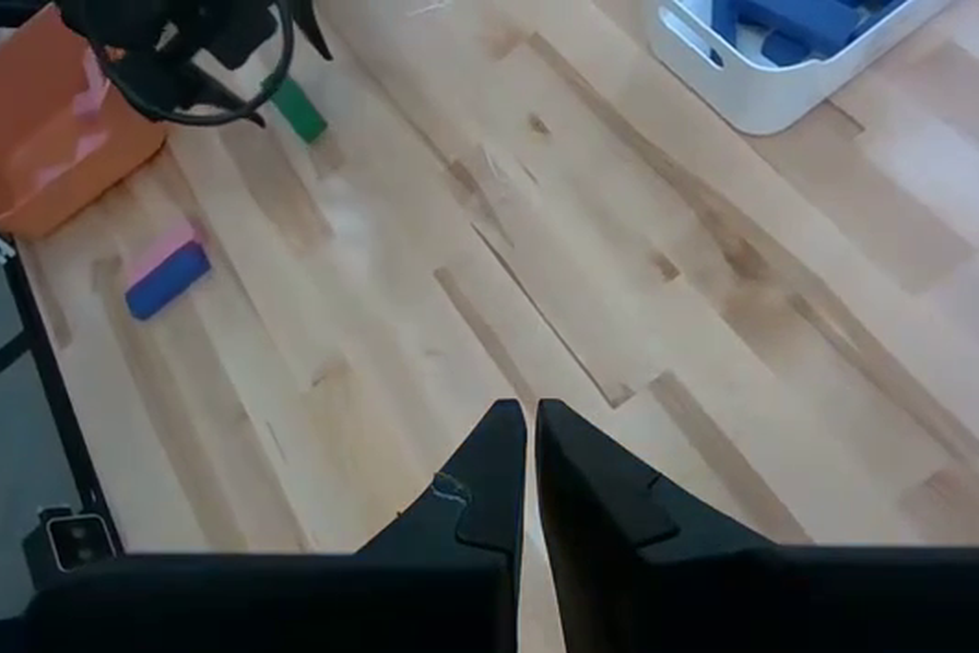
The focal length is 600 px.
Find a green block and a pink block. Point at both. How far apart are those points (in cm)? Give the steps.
Green block: pixel (290, 100), depth ≈ 50.0 cm
Pink block: pixel (179, 237), depth ≈ 50.2 cm
Difference across the image ≈ 14.8 cm
Depth difference = 50.2 - 50.0 = 0.2 cm
Distance = √(difference across the image² + depth difference²) = √(14.8² + 0.2²) = 14.8 cm
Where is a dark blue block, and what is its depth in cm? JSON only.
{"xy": [786, 52], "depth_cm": 38.4}
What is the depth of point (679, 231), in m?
0.391
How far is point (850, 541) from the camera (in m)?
0.321
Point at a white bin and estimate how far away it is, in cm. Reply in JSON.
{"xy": [762, 94], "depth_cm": 34.4}
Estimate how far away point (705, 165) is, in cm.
39.6
